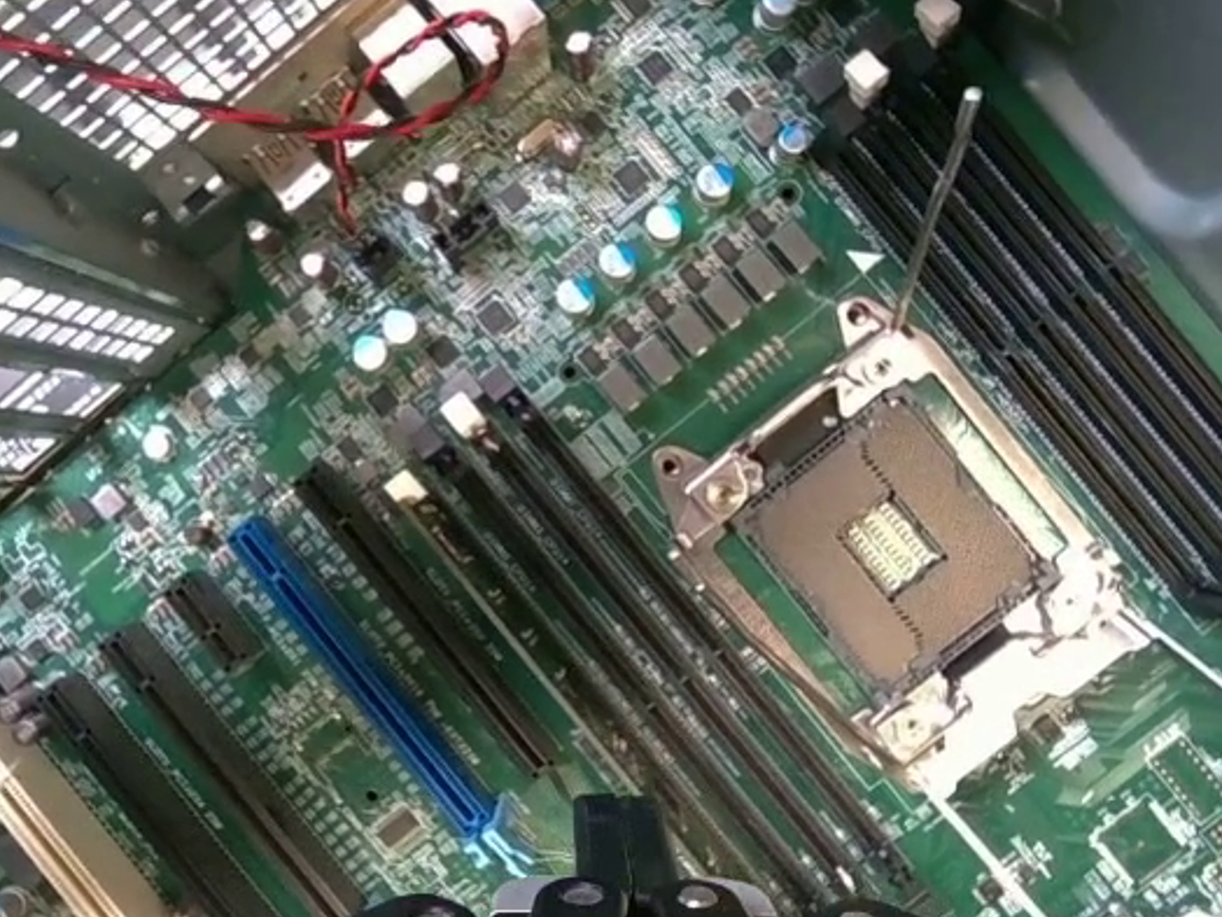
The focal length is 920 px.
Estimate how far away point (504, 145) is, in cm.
22.0
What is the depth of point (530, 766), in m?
0.21
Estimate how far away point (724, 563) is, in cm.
21.9
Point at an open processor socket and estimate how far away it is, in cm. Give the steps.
Location: (885, 537)
Edge pixels: (768, 652), (1027, 445)
Size in the image = √((1027 − 768)² + (652 − 445)²) = 332 px
Real size ≈ 7.8 cm
Depth = focal length × real size / size in the image = 920 × 7.8 / 332 = 21.6 cm
